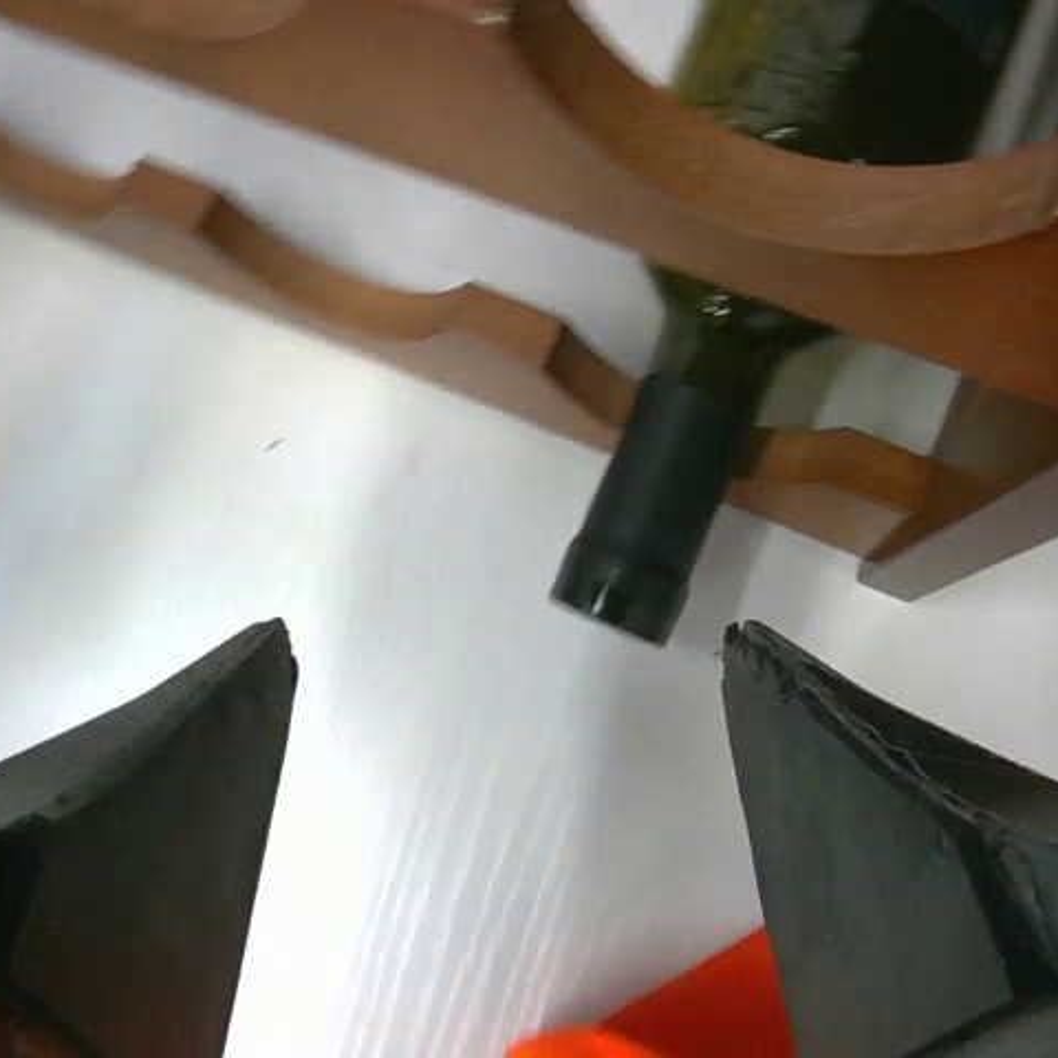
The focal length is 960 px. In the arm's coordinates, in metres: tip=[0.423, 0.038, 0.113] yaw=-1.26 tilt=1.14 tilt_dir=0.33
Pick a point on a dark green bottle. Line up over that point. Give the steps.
Dark green bottle: pixel (840, 78)
Spot straight below the gripper: (531, 692)
Offset right in the picture ~ 0.070 m
Offset up in the picture ~ 0.122 m
Picture right, in the arm's axes = (cos(yaw), sin(yaw)) = (cos(-1.26), sin(-1.26)) = (0.306, -0.952)
Picture up, in the arm's axes = (-sin(yaw), cos(yaw)) = (0.952, 0.306)
Move = offset right * picture right + offset up * picture up = 0.070 * (0.306, -0.952) + 0.122 * (0.952, 0.306) = (0.138, -0.029) m
Target = tip + move = (0.423, 0.038) + (0.138, -0.029) = (0.561, 0.009) m
Length of the move = sqrt(0.138**2 + (-0.029)**2) = 0.141 m
Lined up to begin with (within 0.02 m)? 0.141 >= 0.02, so no
